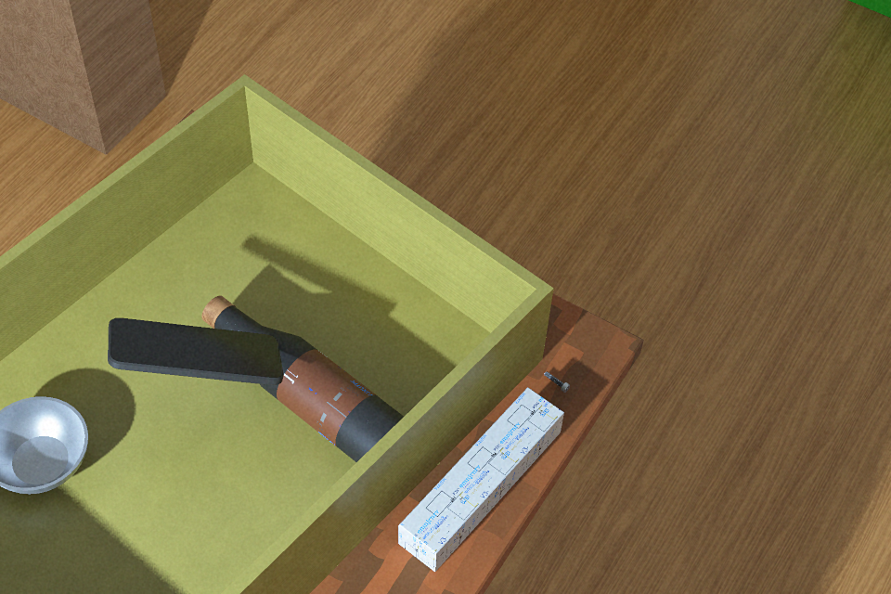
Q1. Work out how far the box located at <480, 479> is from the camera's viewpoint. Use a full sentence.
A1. The camera is separated from the box located at <480, 479> by 1.29 m.

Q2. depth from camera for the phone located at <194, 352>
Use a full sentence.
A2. The depth of the phone located at <194, 352> is 1.28 m.

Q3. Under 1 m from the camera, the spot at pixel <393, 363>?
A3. nope

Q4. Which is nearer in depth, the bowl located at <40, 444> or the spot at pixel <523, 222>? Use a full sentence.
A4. Of the spot at pixel <523, 222> and the bowl located at <40, 444>, the one nearer the lens is the bowl located at <40, 444>.

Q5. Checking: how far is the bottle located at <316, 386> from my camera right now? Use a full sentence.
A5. The estimated depth of the bottle located at <316, 386> from the camera is 1.32 m.

